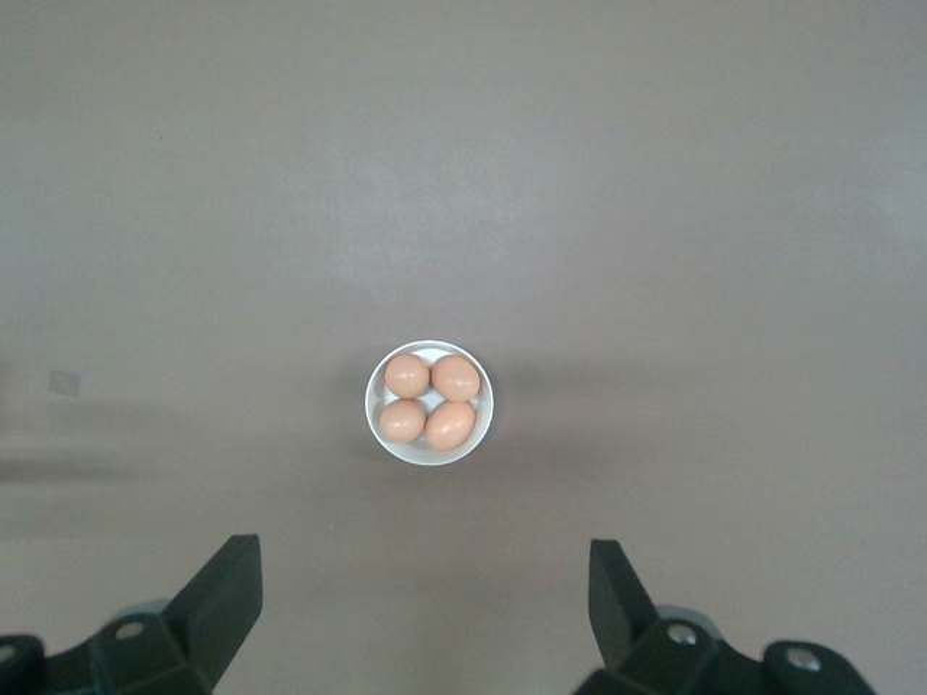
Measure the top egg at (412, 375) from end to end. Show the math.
True size ≈ 4.1 cm
Endpoints: (384, 375), (429, 375)
Size in pixels = 429 − 384 = 45 px
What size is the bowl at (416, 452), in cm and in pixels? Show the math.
True size ≈ 12.1 cm
Endpoints: (365, 403), (493, 403)
Size in pixels = 493 − 365 = 128 px
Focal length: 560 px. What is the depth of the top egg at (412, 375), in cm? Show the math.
Distance from the camera = focal length × true size ÷ size in pixels = 560 × 4.1 ÷ 45 = 51.0 cm
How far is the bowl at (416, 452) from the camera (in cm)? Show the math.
Distance from the camera = focal length × true size ÷ size in pixels = 560 × 12.1 ÷ 128 = 52.9 cm
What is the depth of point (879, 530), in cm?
59.9
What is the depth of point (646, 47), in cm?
53.1
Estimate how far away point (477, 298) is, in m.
0.557
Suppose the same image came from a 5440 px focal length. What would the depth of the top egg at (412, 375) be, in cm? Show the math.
Distance from the camera = focal length × true size ÷ size in pixels = 5440 × 4.1 ÷ 45 = 495.6 cm
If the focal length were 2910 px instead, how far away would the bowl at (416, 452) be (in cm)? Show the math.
Distance from the camera = focal length × true size ÷ size in pixels = 2910 × 12.1 ÷ 128 = 275.1 cm
